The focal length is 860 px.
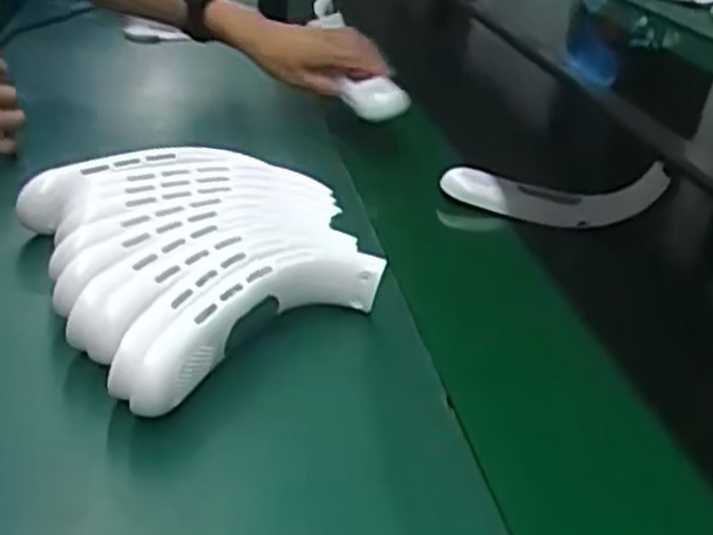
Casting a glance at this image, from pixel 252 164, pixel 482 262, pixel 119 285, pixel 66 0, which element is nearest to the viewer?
pixel 119 285

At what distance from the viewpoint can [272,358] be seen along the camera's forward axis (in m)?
0.532

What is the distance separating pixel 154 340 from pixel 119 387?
0.119 feet

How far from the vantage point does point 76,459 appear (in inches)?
17.38

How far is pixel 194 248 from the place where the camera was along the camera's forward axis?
0.548m

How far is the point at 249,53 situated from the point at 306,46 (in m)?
0.100

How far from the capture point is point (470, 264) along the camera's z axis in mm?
889

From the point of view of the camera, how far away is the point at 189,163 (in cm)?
67.9

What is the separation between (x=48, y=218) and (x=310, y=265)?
0.211 m

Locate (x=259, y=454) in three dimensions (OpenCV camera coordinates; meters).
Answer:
(-0.052, 0.101, 0.461)

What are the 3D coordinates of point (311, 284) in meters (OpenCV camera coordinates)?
(-0.030, 0.011, 0.562)

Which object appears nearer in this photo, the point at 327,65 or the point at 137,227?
the point at 137,227

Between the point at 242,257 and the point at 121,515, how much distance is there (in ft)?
0.624

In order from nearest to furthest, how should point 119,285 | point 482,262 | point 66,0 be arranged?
point 119,285 → point 482,262 → point 66,0

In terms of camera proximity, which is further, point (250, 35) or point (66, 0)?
point (66, 0)

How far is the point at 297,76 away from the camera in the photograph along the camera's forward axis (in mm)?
940

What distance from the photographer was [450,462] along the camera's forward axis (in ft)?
1.559

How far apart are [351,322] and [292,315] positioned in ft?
0.138

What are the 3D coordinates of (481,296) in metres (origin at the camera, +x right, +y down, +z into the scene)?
(0.133, 0.031, 0.919)

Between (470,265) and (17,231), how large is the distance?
0.451 meters

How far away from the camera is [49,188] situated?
2.077 ft

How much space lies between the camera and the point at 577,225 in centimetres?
80.7

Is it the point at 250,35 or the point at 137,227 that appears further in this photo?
the point at 250,35
